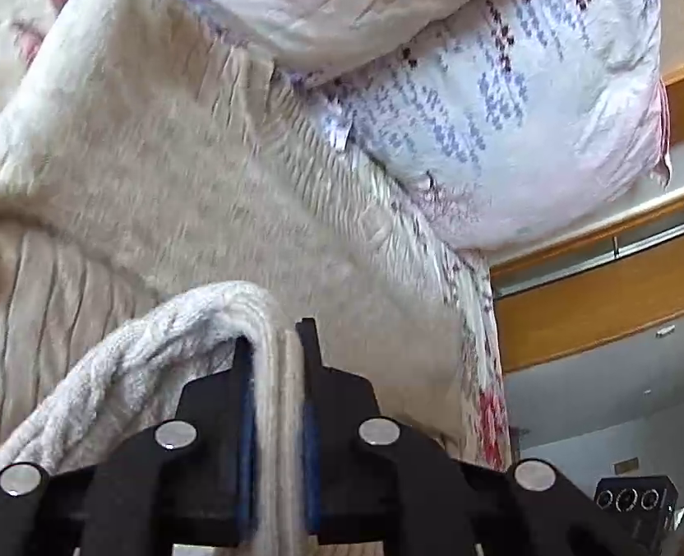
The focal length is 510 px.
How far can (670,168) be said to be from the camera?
0.634 m

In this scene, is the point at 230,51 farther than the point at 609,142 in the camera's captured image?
No

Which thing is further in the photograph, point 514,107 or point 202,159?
point 514,107

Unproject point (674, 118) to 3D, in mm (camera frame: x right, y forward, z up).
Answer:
(519, 623, 218)

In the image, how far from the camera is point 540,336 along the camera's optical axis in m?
1.835

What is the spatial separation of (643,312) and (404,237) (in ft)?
5.012

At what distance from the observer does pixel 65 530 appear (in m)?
0.064

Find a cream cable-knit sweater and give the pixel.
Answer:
(133, 202)

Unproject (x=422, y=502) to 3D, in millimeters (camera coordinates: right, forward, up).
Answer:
(12, 68, -33)

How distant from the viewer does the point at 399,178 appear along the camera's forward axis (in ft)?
1.785

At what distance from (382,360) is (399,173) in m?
0.232

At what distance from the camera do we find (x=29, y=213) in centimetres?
14.9

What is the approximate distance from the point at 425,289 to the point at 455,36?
0.838ft

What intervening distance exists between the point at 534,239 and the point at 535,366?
4.488 feet

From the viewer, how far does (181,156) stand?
0.757 feet

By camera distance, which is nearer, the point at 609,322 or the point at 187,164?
the point at 187,164

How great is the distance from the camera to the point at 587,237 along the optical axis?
36.73 inches

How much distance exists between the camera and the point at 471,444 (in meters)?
0.571
